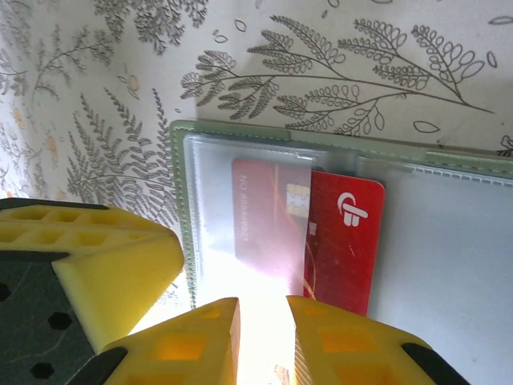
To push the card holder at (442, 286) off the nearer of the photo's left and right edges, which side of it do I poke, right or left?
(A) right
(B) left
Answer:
B
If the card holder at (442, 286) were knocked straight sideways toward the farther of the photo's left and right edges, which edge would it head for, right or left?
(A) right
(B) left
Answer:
B
